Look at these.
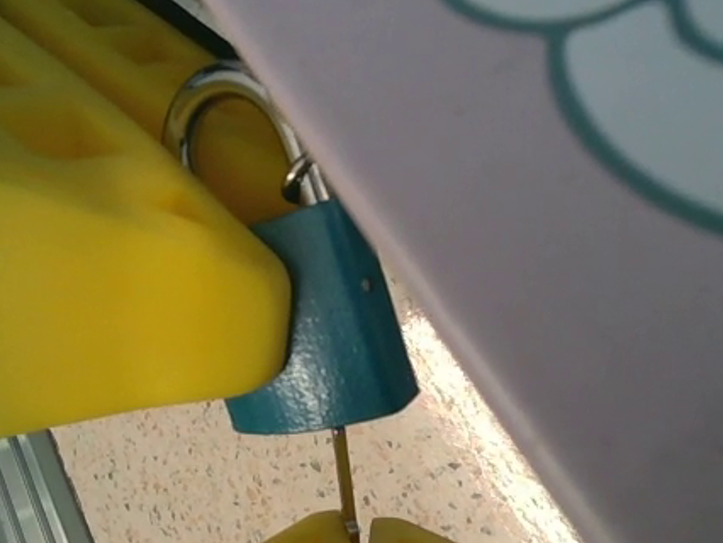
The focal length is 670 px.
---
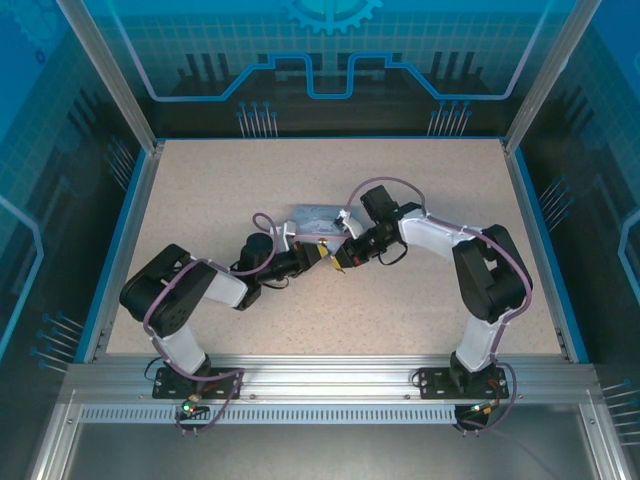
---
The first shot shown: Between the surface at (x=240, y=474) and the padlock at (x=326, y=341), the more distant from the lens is the surface at (x=240, y=474).
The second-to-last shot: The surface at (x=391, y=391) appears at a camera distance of 7.4 cm.
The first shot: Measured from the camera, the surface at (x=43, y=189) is 6.1 cm away.
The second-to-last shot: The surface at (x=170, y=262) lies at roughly 6.6 cm from the camera.
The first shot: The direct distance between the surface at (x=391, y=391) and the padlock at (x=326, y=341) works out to 0.9 cm.
